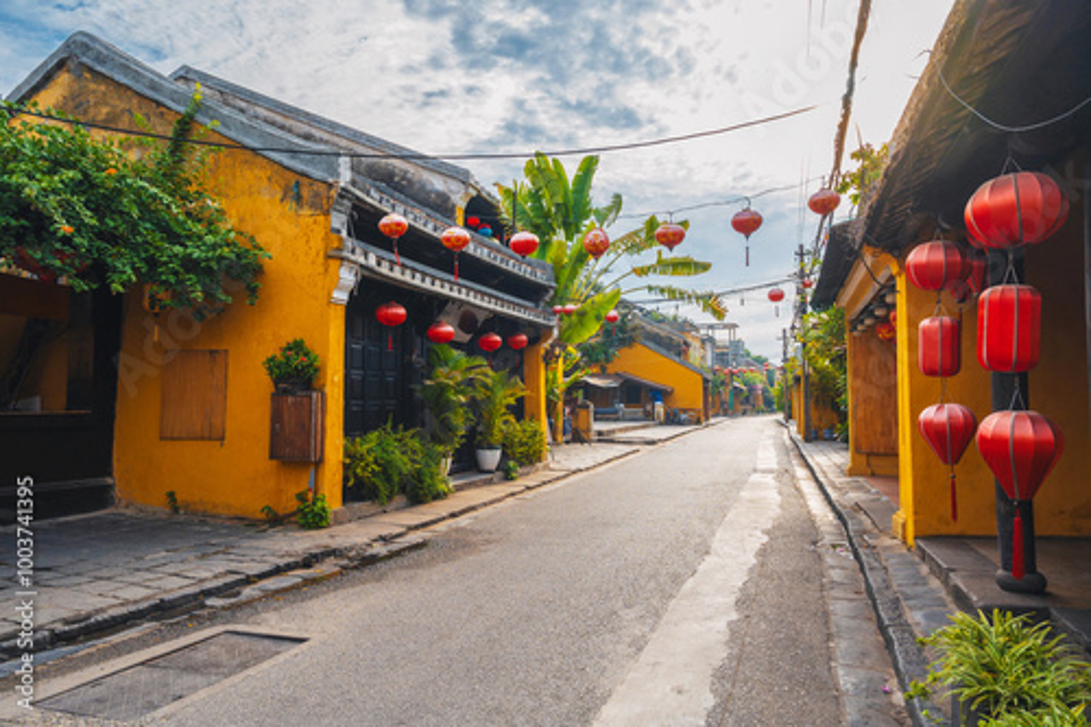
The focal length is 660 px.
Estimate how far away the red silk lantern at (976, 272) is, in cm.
517.6
